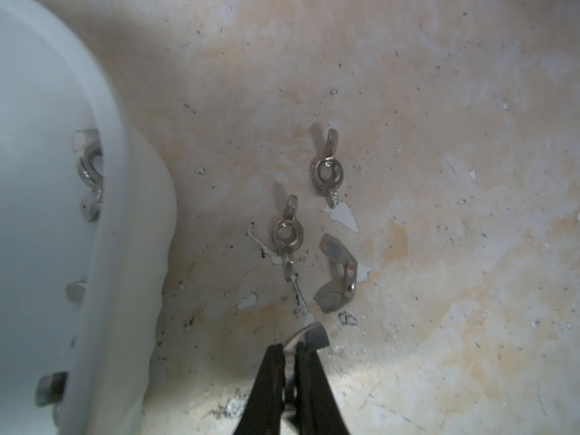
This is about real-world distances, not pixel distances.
Question: Between point (122, 74) and point (170, 134), how far is it?
Answer: Roughly 1.5 inches.

Question: Let me know the depth of point (122, 74).
Answer: Roughly 4.9 inches.

Question: Is point (72, 199) at less than 8 inches from the camera? Yes or no?
Answer: Yes.

